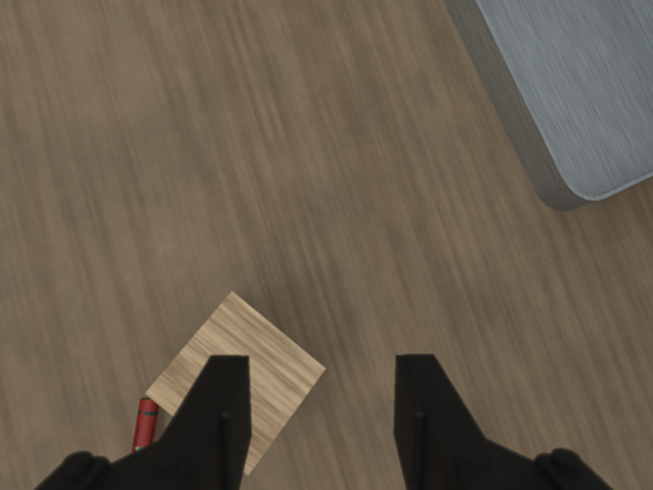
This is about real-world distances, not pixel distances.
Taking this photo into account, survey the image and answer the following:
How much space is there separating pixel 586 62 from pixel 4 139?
42.8 centimetres

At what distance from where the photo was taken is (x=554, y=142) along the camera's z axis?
0.41 m

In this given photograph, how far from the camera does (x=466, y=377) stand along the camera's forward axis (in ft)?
1.14

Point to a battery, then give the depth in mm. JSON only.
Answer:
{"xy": [145, 424], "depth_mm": 280}

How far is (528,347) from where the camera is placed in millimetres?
365

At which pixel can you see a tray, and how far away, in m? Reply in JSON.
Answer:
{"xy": [568, 89], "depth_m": 0.420}

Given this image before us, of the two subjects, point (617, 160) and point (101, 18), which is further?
point (617, 160)

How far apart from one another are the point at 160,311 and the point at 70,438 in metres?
0.08

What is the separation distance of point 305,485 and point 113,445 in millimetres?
109

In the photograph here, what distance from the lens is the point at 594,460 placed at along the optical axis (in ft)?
1.19

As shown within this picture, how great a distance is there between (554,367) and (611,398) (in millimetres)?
51

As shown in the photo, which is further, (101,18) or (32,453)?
(101,18)

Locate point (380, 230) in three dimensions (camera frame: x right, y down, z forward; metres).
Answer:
(0.036, -0.009, 0.352)

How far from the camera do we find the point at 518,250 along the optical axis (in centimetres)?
37.9

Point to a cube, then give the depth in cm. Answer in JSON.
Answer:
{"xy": [268, 368], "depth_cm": 25.4}

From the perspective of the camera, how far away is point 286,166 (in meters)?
0.34

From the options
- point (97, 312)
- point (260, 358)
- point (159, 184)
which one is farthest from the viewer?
point (159, 184)

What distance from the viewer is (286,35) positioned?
0.36 m

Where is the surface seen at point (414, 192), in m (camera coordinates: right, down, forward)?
(0.061, -0.036, 0.365)

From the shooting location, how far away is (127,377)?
0.29 meters
